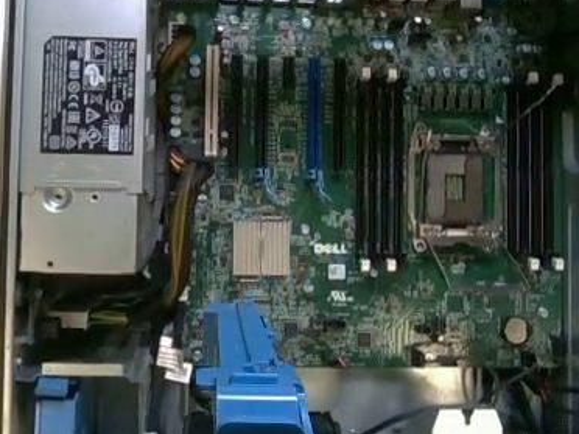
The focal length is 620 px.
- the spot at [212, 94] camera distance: 18.5in
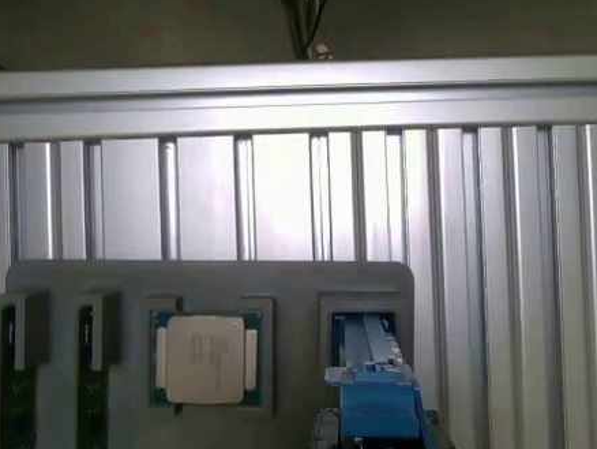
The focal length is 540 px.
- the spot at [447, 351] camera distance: 10.8in
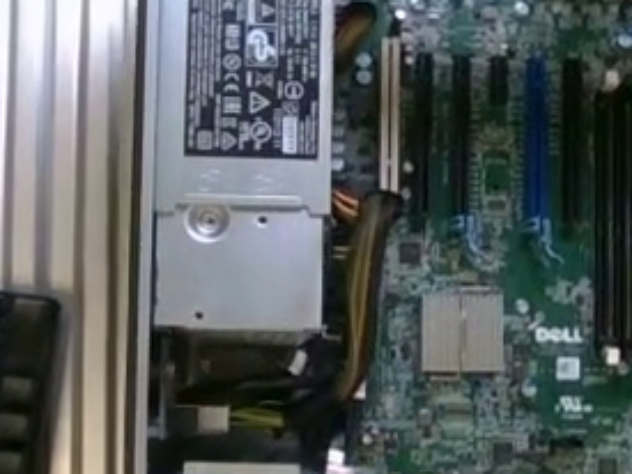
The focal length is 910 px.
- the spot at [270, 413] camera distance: 16.2in
